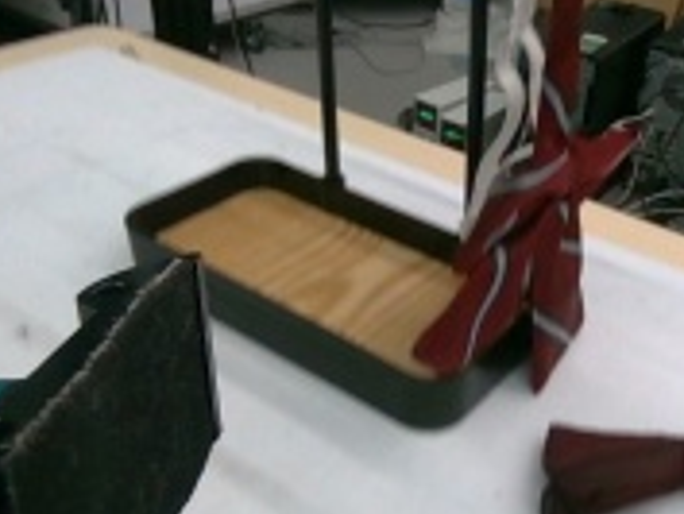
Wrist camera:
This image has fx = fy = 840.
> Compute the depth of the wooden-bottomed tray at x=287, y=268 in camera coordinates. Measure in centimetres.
42.1 centimetres
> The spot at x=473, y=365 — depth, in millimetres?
326 millimetres
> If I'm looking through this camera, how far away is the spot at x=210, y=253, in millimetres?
436 millimetres
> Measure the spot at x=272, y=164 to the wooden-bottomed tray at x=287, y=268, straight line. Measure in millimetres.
82 millimetres
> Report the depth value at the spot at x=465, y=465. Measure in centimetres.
32.1 centimetres
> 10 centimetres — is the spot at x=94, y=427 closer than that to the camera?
yes
